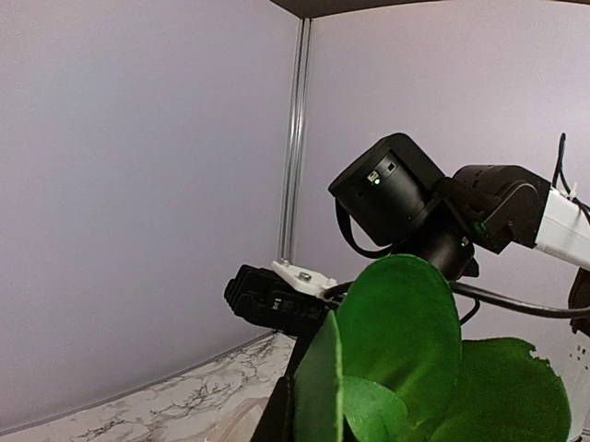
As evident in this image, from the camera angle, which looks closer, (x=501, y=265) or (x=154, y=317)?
(x=501, y=265)

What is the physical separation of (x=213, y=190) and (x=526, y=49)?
0.766 m

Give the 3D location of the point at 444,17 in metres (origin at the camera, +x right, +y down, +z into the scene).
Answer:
(0.335, -0.489, 0.557)

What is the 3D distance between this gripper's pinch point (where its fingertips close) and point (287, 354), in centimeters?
75.3

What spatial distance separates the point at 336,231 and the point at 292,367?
614 millimetres

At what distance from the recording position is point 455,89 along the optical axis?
577mm

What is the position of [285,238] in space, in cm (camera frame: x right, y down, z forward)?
(-4.4, 3.3, 88.3)

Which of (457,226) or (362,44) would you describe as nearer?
(457,226)

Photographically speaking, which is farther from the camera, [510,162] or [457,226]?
[510,162]

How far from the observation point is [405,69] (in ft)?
2.107

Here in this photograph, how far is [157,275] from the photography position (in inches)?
23.69

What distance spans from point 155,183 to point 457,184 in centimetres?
54.6

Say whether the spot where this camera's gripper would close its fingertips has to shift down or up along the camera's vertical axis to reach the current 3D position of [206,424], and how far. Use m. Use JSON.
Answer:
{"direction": "down", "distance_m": 0.329}

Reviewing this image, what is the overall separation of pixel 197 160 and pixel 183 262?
226mm

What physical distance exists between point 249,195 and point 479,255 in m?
0.560

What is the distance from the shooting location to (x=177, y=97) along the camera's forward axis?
22.39 inches

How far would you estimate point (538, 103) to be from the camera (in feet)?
1.541

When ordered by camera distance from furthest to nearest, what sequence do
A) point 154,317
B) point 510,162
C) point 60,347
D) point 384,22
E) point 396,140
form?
point 384,22 > point 154,317 > point 510,162 > point 60,347 > point 396,140

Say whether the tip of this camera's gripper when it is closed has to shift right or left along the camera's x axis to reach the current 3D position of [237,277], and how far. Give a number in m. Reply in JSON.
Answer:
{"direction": "left", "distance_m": 0.035}

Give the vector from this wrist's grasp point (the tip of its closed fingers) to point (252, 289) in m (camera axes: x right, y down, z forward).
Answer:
(-0.026, -0.021, 0.064)

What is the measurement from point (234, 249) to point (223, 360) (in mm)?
289

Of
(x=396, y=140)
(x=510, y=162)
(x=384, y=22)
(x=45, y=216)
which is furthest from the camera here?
(x=384, y=22)

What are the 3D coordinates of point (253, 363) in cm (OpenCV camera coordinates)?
(-12.1, 34.5, 73.3)

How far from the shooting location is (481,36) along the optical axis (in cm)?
51.7

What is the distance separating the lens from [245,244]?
2.580 feet

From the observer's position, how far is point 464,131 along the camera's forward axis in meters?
0.580

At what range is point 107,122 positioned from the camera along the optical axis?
468mm
